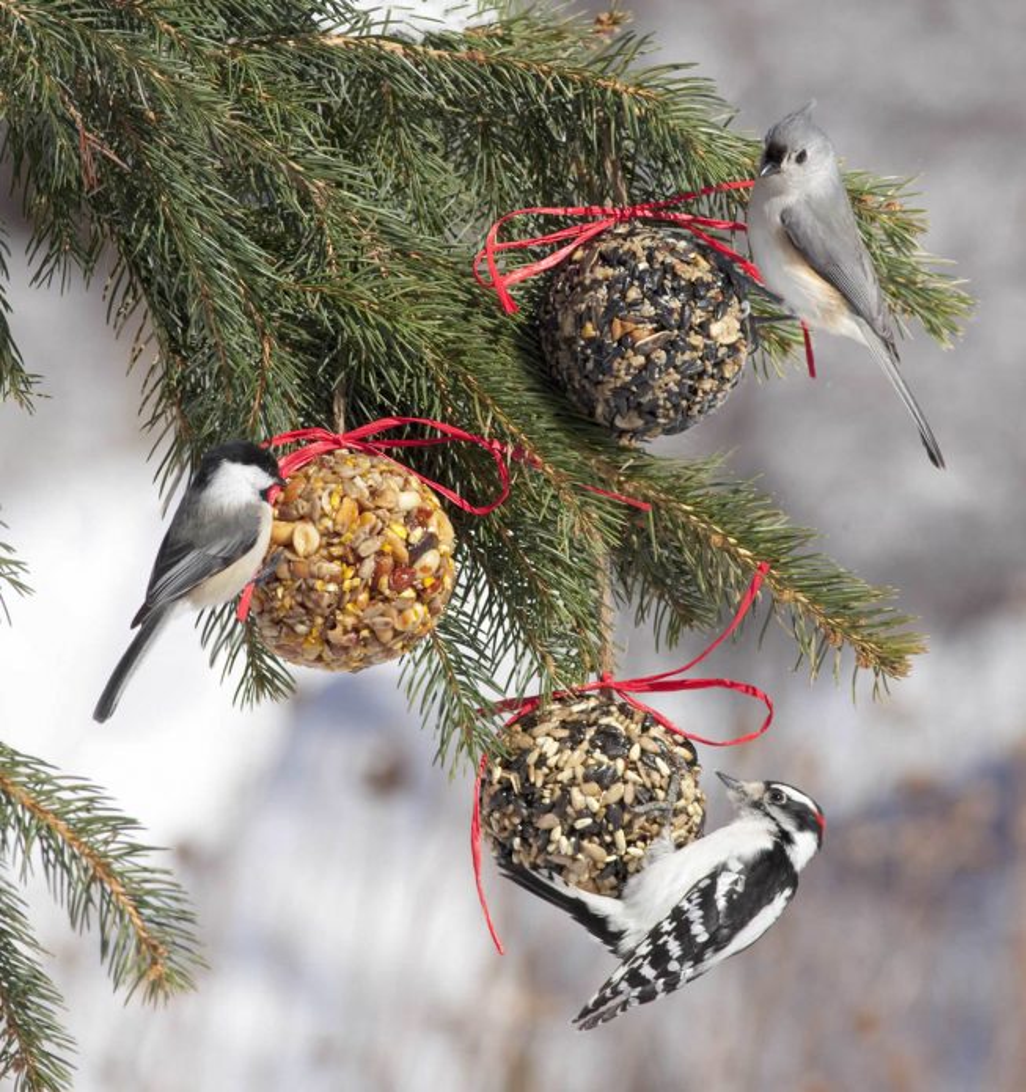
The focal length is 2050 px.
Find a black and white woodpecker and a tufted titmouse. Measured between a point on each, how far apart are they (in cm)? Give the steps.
Black and white woodpecker: pixel (695, 896), depth: about 85.7 cm
Tufted titmouse: pixel (820, 250), depth: about 79.9 cm
Difference across the image: about 26.5 cm
Depth difference = 85.7 - 79.9 = 5.8 cm
Total distance = sqrt(difference across the image^2 + depth difference^2) = sqrt(26.5^2 + 5.8^2) = 27.1 cm
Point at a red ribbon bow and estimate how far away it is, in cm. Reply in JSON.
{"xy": [377, 448], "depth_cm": 78.5}
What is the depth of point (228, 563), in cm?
73.4
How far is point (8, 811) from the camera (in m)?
0.75
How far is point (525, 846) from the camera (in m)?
0.82
